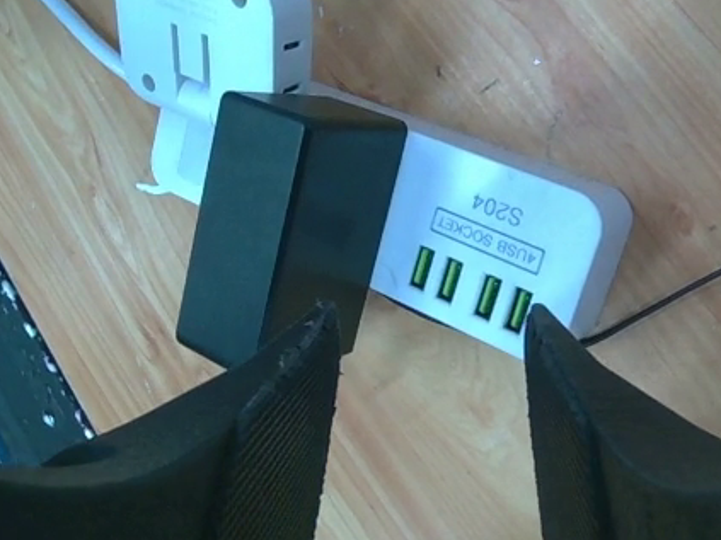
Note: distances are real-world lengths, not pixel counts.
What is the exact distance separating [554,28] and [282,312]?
4.49 inches

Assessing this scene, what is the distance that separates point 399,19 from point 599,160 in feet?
0.269

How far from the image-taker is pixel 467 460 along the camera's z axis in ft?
0.809

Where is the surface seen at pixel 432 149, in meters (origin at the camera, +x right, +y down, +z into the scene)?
(0.020, -0.034, 0.203)

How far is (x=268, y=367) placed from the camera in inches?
4.27

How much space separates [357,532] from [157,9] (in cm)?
19.1

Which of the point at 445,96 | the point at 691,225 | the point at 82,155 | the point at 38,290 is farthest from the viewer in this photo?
the point at 38,290

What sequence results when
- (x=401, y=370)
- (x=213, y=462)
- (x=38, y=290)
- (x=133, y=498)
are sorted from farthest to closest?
1. (x=38, y=290)
2. (x=401, y=370)
3. (x=213, y=462)
4. (x=133, y=498)

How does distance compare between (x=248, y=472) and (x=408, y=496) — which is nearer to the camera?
(x=248, y=472)

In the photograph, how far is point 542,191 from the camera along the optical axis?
0.614ft

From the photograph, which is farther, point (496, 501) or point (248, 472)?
point (496, 501)

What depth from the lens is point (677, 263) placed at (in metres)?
0.199

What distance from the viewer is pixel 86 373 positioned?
0.351 m

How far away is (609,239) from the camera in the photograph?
0.188m

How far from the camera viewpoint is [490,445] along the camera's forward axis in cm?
24.1

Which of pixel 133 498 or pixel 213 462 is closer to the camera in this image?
pixel 133 498

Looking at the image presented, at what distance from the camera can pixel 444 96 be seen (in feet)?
0.763

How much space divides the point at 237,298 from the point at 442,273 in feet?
0.185

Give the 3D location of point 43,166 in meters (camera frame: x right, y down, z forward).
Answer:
(-0.141, -0.047, 0.348)

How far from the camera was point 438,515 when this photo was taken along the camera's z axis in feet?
0.840

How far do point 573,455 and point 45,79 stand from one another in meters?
0.329

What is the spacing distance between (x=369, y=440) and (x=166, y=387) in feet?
0.330

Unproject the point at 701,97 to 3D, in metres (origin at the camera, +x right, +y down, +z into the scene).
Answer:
(0.094, -0.047, 0.189)
